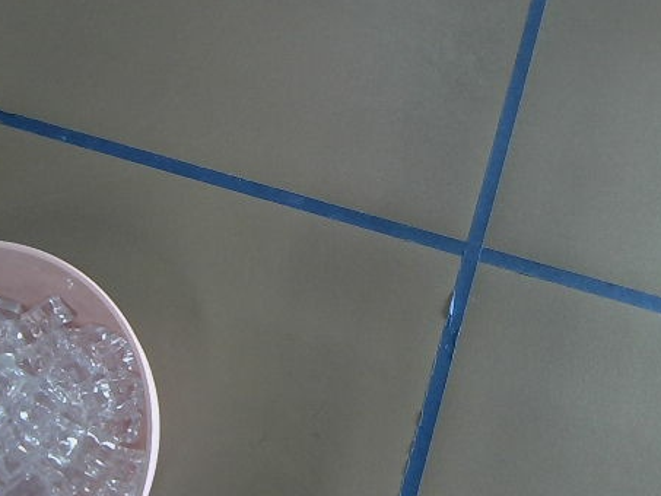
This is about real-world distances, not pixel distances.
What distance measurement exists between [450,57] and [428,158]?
0.255ft

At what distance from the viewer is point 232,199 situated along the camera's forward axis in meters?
0.452

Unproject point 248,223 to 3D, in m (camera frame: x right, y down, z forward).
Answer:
(-0.054, -0.016, 0.448)

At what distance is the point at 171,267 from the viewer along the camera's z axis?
442 millimetres

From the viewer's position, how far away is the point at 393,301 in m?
0.432

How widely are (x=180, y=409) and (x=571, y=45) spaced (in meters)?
0.361

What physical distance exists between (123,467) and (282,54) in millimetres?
289

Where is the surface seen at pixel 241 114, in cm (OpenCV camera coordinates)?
(-6.2, -9.3, 46.6)

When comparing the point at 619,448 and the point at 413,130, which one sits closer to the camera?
the point at 619,448

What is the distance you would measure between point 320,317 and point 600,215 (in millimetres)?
195

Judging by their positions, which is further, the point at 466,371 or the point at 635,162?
the point at 635,162

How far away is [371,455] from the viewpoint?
41.1cm

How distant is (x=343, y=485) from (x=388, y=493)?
0.089 feet

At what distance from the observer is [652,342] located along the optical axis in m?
0.421

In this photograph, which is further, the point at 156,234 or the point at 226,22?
the point at 226,22

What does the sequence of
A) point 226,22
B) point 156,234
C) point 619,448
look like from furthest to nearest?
1. point 226,22
2. point 156,234
3. point 619,448

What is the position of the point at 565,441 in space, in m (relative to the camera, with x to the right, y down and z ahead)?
(0.141, 0.116, 0.409)

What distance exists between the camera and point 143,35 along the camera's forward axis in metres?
0.483

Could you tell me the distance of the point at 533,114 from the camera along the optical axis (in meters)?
0.460

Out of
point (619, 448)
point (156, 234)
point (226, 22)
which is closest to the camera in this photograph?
point (619, 448)

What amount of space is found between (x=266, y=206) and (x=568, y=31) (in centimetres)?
24.7

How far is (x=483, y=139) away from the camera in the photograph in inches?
17.97

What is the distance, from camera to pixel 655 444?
16.04 inches
